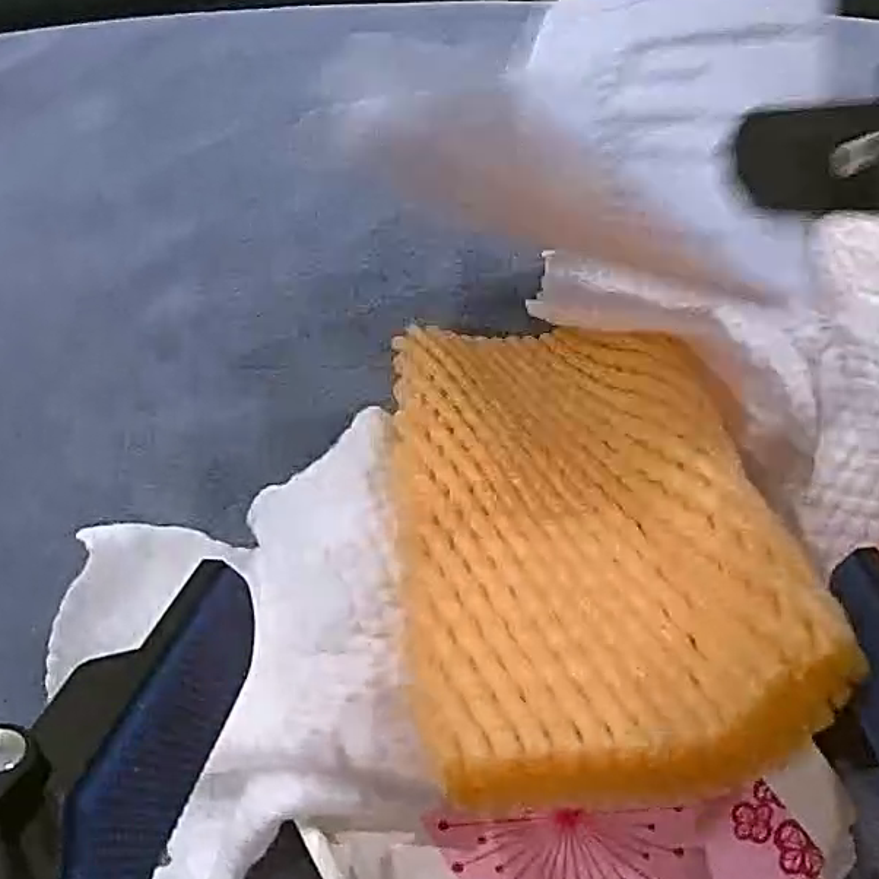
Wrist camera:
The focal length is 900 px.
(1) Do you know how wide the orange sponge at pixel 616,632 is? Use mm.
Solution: approx. 58 mm
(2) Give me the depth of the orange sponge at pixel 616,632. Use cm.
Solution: approx. 11.1 cm
